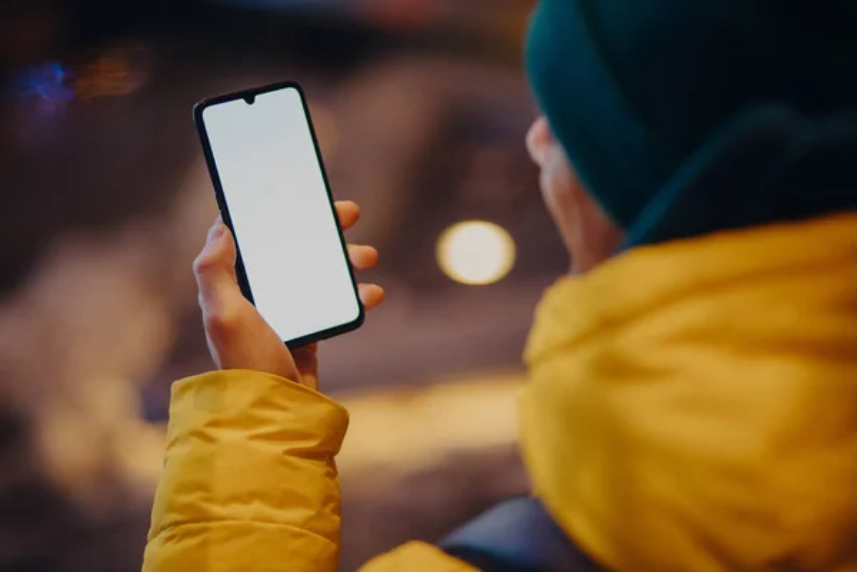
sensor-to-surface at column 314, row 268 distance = 73.4 cm
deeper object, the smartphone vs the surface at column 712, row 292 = the smartphone
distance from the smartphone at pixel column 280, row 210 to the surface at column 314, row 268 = 4.0 cm
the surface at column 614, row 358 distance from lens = 51.5 cm
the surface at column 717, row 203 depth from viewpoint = 50.1 cm
